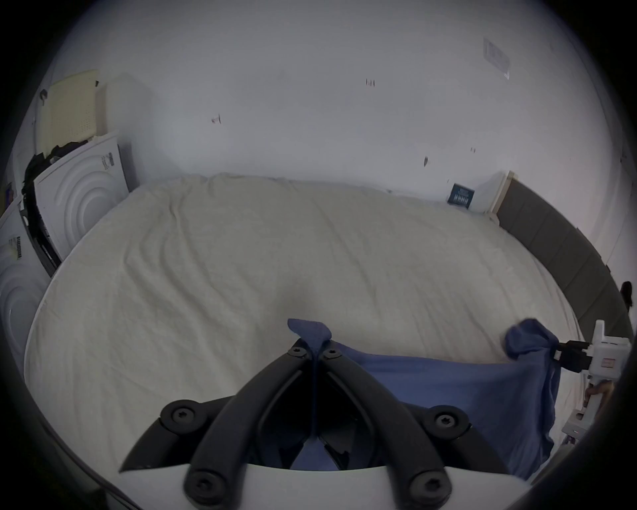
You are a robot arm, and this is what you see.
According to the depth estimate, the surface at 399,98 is 56.3 cm from the camera.
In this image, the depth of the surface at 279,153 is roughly 74.1 cm.
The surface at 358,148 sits 72.8 cm from the camera.
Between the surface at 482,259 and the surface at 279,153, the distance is 89.6 cm.
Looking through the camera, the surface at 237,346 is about 23.1 cm away.
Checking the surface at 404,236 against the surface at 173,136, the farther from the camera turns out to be the surface at 173,136.
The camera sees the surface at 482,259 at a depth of 47.4 cm.
